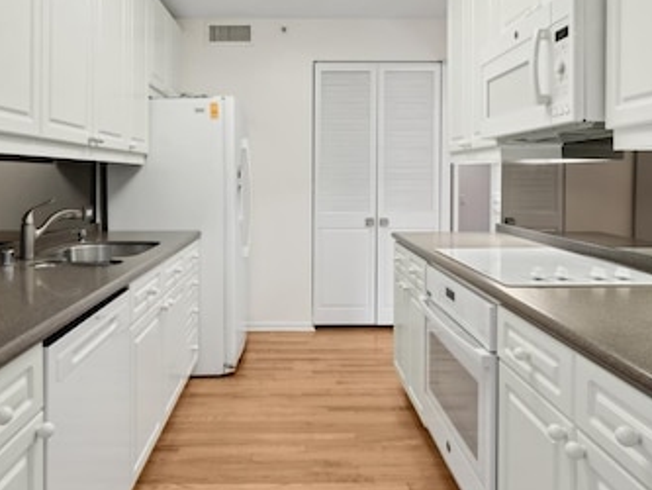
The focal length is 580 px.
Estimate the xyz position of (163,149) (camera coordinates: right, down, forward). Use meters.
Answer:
(-1.03, -0.61, 3.57)

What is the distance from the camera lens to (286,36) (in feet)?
14.8

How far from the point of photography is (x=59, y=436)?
1.48 meters

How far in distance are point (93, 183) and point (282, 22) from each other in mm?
2020

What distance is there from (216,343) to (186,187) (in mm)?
1002

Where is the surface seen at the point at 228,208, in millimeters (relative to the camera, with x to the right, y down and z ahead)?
(-624, -240, 3635)

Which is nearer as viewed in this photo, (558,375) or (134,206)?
(558,375)

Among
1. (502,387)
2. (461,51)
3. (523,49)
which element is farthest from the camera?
(461,51)

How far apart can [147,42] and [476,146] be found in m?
2.02

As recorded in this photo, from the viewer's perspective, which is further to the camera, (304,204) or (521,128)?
(304,204)

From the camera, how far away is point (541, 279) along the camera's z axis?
6.16 ft

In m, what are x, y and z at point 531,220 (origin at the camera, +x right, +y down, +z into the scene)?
(1.02, -0.13, 2.94)

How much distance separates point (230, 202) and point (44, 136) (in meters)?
1.72

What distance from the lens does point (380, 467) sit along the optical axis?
8.57 ft

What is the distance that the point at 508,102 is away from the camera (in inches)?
94.3

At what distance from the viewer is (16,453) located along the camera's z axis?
49.4 inches

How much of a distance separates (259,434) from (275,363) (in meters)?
1.06

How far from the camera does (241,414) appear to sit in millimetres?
3147

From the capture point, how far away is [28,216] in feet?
7.76

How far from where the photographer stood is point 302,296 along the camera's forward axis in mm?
4721

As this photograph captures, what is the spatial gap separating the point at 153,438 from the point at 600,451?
1.88 meters

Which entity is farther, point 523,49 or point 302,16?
point 302,16

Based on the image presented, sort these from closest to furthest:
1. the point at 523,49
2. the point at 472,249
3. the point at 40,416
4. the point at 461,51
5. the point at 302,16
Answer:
the point at 40,416 < the point at 523,49 < the point at 472,249 < the point at 461,51 < the point at 302,16
